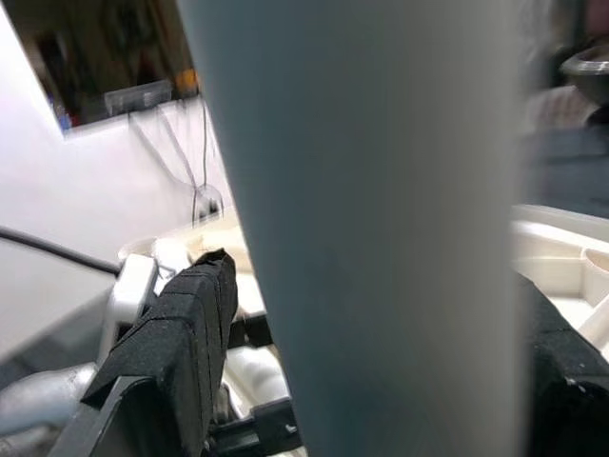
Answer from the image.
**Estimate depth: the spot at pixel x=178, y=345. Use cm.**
6.6 cm.

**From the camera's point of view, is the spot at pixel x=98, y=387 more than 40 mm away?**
Yep.

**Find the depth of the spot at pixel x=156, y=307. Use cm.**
7.6 cm.

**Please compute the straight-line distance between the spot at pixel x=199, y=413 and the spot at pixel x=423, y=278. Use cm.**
5.1 cm.

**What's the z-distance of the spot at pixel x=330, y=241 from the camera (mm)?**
53 mm.

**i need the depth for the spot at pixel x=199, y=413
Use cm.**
7.2 cm.

